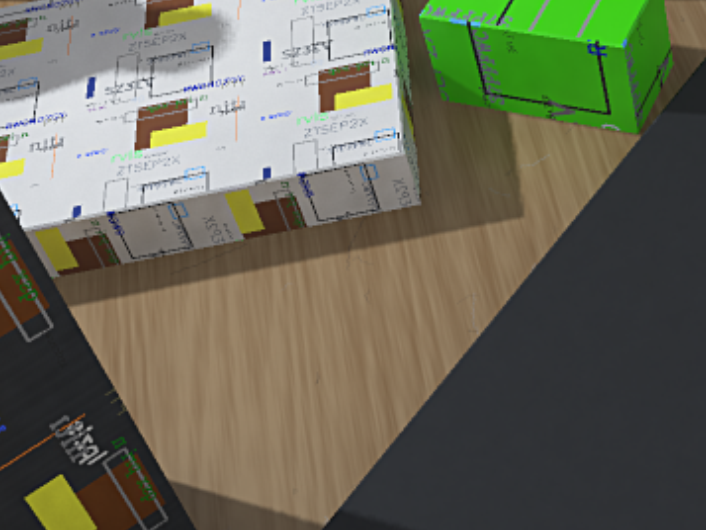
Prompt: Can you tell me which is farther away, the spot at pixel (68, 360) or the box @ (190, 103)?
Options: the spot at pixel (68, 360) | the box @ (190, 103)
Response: the box @ (190, 103)

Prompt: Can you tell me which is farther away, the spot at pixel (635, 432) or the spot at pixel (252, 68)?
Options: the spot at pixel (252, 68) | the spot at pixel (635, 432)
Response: the spot at pixel (252, 68)

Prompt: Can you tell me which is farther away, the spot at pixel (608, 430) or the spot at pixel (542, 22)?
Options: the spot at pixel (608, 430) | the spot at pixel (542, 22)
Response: the spot at pixel (542, 22)

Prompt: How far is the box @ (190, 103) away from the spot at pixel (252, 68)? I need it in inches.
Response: 1 in

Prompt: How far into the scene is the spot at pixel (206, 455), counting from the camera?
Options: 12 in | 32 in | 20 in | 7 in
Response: 20 in

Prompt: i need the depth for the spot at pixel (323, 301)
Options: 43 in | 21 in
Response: 21 in

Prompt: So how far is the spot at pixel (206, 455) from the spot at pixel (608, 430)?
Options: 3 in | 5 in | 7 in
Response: 5 in

